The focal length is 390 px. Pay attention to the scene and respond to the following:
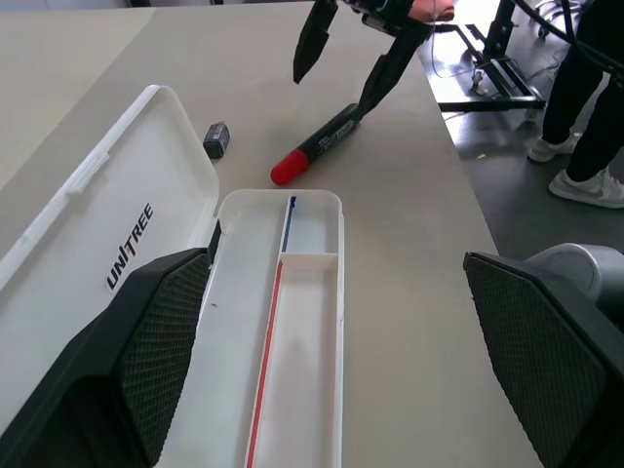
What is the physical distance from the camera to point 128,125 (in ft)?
0.58

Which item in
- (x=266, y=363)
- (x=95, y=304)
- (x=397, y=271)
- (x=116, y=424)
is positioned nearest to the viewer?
(x=116, y=424)

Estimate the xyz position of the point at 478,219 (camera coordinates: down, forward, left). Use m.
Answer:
(-0.011, 0.277, -0.121)

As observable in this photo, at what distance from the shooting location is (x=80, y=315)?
0.478 feet

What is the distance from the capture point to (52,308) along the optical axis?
135 mm

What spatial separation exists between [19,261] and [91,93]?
0.43m

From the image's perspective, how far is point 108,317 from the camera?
0.213ft

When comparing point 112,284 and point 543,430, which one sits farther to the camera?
point 112,284

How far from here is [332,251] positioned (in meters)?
0.25

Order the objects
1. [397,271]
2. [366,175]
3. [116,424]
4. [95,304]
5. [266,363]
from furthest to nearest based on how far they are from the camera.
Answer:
1. [366,175]
2. [397,271]
3. [266,363]
4. [95,304]
5. [116,424]

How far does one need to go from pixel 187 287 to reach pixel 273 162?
0.854 feet

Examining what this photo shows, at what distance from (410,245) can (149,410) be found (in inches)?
8.62

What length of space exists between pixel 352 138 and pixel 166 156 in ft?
0.63

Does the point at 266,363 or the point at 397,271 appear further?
the point at 397,271

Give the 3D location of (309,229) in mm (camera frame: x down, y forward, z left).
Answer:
(-4, 265, 1)

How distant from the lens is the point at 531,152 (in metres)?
1.28

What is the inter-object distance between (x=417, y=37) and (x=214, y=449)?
0.29 metres

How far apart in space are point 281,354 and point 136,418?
0.14 metres

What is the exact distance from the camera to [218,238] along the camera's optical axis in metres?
0.26

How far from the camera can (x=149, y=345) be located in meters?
0.07

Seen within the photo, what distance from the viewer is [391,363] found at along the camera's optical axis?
203 millimetres

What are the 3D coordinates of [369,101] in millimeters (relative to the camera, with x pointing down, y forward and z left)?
(-101, 288, -44)

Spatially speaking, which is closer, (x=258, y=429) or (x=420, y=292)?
(x=258, y=429)
